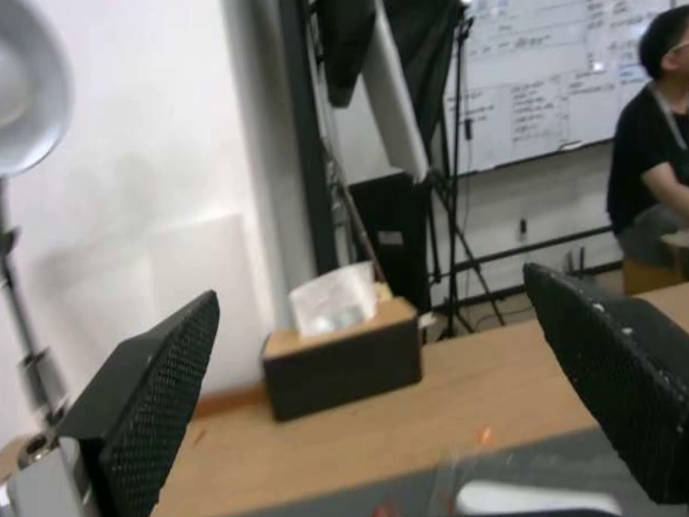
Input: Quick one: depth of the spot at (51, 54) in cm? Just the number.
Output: 32.4
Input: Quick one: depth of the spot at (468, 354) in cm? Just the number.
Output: 57.9
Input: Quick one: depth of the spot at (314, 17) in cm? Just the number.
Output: 72.7
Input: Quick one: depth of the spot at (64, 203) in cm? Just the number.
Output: 58.2
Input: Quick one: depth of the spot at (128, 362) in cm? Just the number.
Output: 8.3
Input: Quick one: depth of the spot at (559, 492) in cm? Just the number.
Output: 32.1
